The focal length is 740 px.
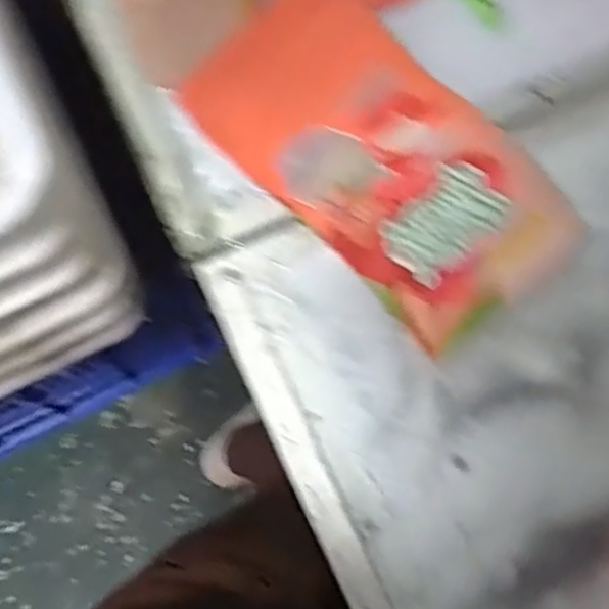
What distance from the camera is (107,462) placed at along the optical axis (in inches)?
46.46

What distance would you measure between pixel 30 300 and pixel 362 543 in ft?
1.018

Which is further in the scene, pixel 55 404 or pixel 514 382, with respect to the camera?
pixel 55 404

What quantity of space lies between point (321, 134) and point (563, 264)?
0.699 feet

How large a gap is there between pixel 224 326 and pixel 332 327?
83 mm

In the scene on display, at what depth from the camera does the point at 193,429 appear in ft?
3.934

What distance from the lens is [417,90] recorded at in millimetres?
610

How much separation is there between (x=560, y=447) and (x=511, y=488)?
0.153 feet

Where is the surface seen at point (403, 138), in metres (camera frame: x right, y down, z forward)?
(0.079, -0.133, 0.594)

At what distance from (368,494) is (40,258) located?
290 millimetres

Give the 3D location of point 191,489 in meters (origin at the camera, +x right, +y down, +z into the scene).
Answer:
(-0.176, 0.289, 1.158)

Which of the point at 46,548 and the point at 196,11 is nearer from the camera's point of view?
the point at 196,11

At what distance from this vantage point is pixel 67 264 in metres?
0.557

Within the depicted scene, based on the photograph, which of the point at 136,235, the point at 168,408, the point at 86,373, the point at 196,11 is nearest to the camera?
the point at 196,11

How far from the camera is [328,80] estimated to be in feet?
2.008

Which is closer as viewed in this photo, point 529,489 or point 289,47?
point 529,489

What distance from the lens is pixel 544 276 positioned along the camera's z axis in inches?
22.12

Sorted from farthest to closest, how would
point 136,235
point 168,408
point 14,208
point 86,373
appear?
point 168,408 > point 86,373 > point 136,235 > point 14,208

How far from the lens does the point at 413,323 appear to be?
55.2 cm

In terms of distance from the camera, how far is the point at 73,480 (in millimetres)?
1170

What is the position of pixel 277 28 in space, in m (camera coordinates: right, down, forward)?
(-0.022, -0.225, 0.600)

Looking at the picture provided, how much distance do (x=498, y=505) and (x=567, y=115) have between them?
1.072 ft

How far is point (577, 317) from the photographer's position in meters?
0.556
